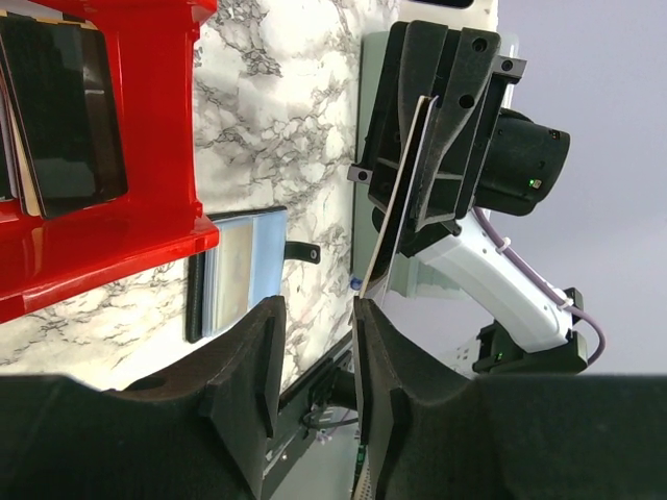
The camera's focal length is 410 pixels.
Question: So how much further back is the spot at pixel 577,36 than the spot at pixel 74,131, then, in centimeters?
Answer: 58.9

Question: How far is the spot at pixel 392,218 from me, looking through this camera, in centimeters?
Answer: 17.5

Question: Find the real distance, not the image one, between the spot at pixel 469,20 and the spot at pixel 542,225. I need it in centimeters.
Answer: 72.1

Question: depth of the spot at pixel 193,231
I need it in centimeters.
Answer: 20.7

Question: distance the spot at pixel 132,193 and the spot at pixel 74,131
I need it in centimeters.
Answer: 4.9

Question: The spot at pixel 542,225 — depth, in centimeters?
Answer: 85.4

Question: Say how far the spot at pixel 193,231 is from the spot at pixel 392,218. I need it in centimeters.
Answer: 10.2

